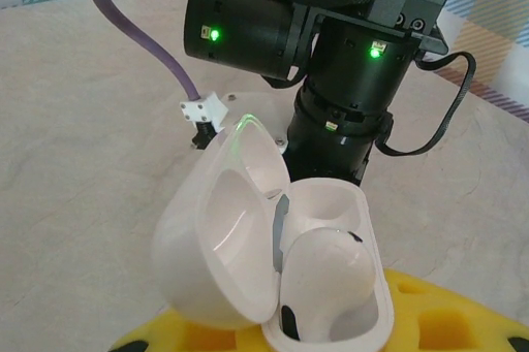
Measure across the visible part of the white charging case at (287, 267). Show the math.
Physical size ≈ 3.8 cm
Endpoints: (177, 192), (389, 336)
Size in pixels = √((389 − 177)² + (336 − 192)²) = 256 px
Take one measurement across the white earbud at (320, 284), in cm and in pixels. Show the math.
Physical size ≈ 1.4 cm
Endpoints: (281, 279), (372, 292)
Size in pixels = √((372 − 281)² + (292 − 279)²) = 92 px
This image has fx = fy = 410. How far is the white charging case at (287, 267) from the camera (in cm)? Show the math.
Distance from the camera = focal length × physical size ÷ size in pixels = 410 × 3.8 ÷ 256 = 6.1 cm
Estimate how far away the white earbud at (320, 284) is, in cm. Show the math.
Distance from the camera = focal length × physical size ÷ size in pixels = 410 × 1.4 ÷ 92 = 6.2 cm
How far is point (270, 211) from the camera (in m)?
0.08
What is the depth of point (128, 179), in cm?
35.8
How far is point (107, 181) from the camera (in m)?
0.35
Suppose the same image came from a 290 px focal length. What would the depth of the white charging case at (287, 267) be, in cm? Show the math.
Distance from the camera = focal length × physical size ÷ size in pixels = 290 × 3.8 ÷ 256 = 4.3 cm
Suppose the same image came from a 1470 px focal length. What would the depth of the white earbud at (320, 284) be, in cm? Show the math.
Distance from the camera = focal length × physical size ÷ size in pixels = 1470 × 1.4 ÷ 92 = 22.4 cm
